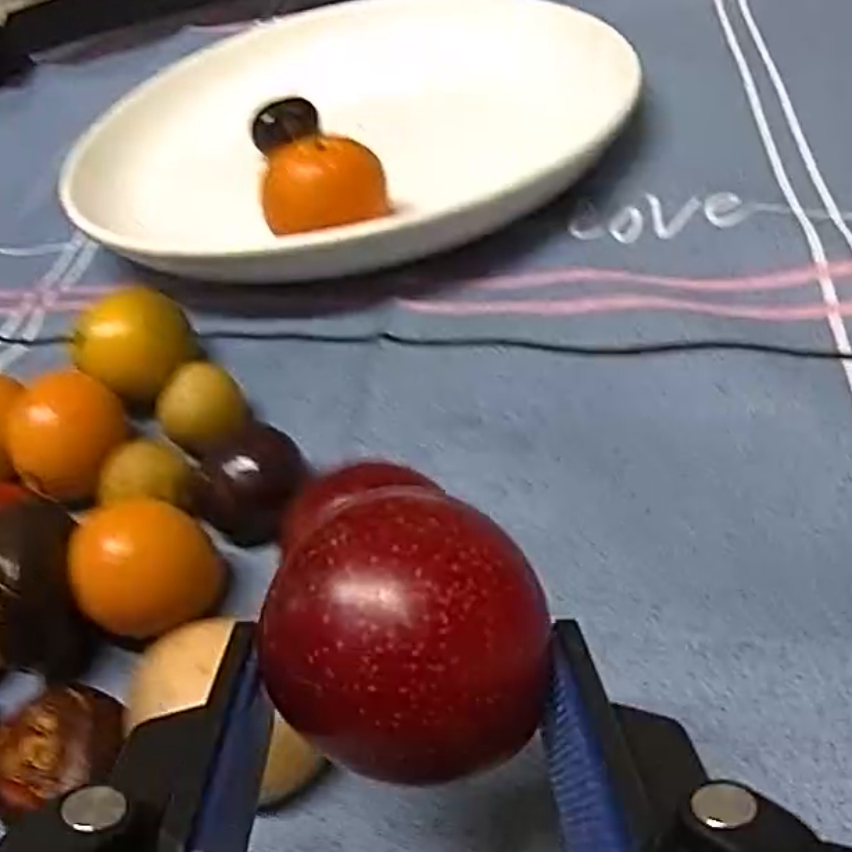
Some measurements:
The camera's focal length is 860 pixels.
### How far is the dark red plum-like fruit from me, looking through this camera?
3.8in

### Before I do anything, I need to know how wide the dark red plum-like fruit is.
1.4in

